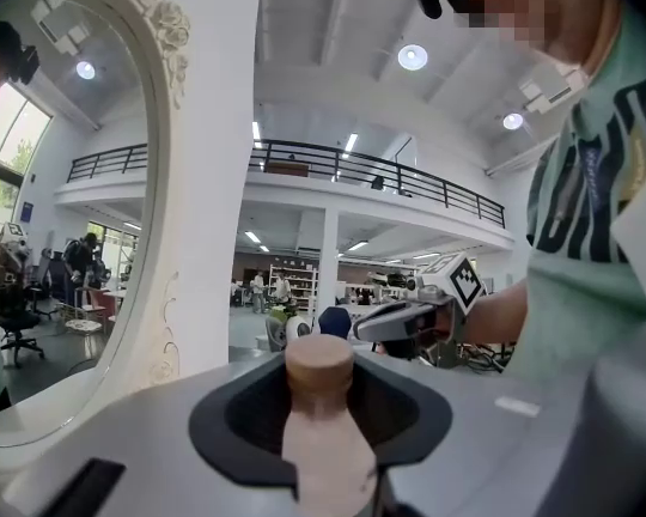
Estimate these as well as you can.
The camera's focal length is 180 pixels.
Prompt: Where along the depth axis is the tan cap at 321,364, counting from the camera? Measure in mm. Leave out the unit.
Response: 75

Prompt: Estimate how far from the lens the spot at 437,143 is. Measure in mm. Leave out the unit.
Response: 3952

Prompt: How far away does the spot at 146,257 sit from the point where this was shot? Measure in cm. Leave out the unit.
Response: 26.6

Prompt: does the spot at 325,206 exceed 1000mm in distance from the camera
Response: yep

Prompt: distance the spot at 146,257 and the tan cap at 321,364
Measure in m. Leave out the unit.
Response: 0.399

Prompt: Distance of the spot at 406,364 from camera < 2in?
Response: nope

